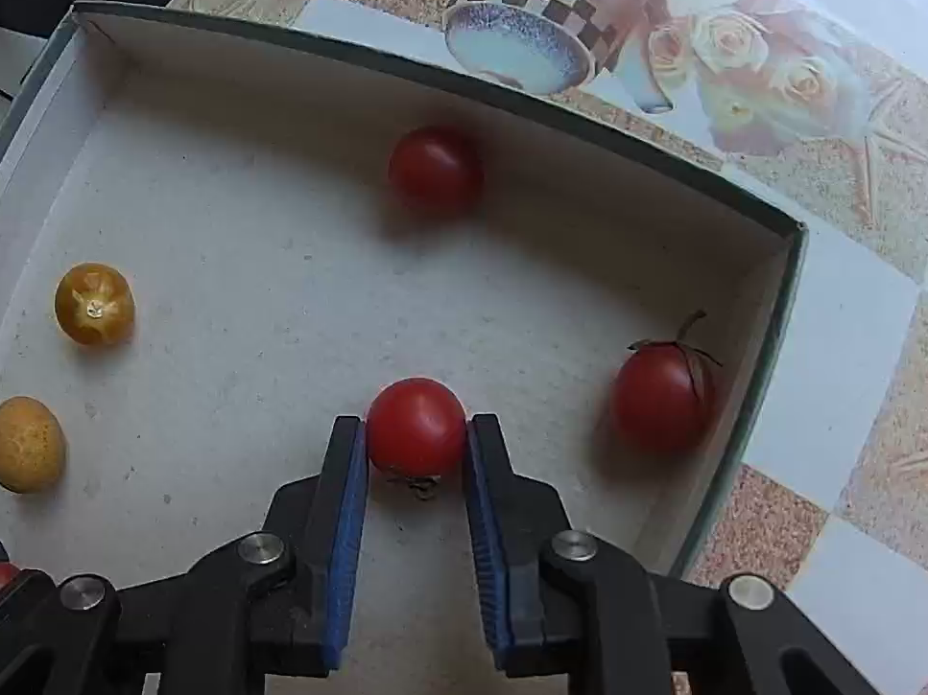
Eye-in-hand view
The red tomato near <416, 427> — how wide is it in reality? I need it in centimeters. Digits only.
2.0
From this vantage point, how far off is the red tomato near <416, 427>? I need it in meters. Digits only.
0.112
